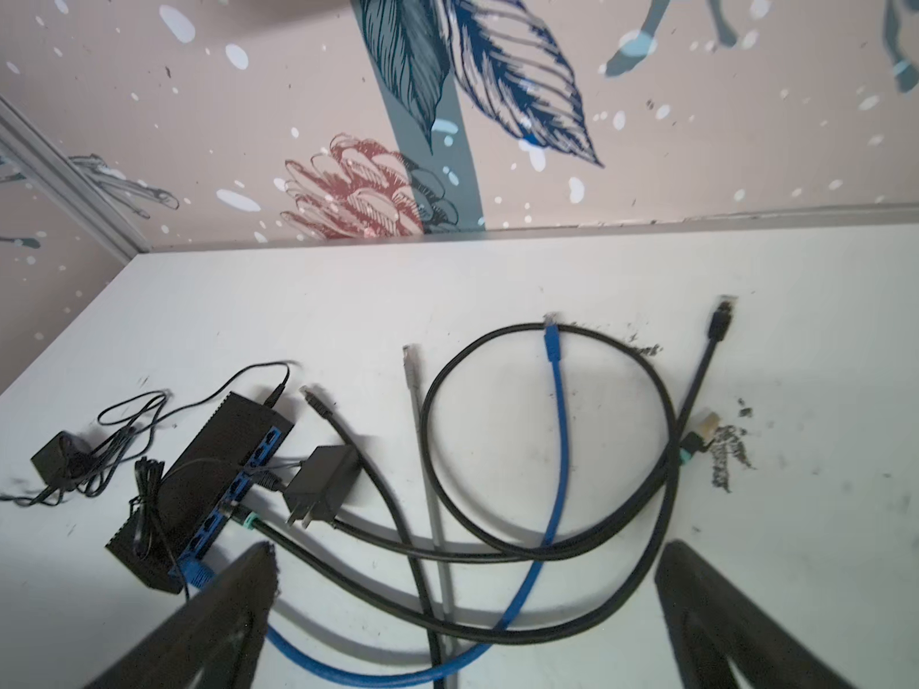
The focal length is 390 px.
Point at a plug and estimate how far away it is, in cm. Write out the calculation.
Location: (315, 494)
Endpoints: (297, 472), (343, 498)
Apparent span = √((343 - 297)² + (498 - 472)²) = 53 px
Real span ≈ 4.0 cm
Distance from the camera = focal length × real span / apparent span = 390 × 4.0 / 53 = 29.4 cm
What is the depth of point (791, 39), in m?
0.31
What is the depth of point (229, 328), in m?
0.47
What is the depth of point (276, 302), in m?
0.48
